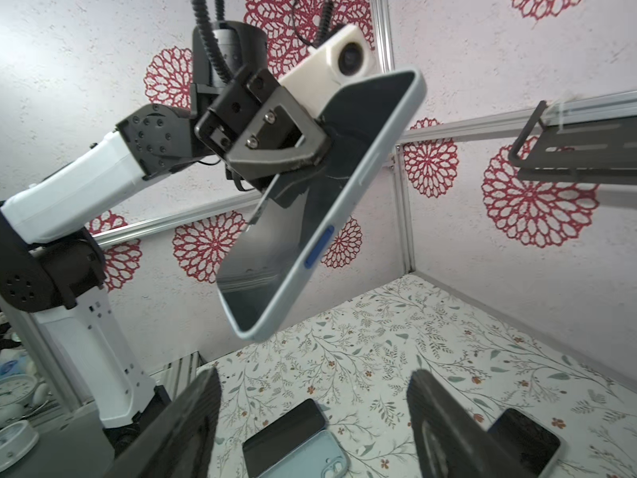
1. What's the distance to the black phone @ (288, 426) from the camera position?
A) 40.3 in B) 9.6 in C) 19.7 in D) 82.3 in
C) 19.7 in
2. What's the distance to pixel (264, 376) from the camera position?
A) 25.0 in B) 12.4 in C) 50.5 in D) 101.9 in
A) 25.0 in
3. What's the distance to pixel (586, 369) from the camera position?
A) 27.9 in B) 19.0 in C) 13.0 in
B) 19.0 in
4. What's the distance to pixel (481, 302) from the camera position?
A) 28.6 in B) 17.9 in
A) 28.6 in
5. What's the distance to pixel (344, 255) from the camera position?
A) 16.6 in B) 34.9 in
B) 34.9 in
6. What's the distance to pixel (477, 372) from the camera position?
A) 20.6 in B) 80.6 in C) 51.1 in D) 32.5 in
A) 20.6 in
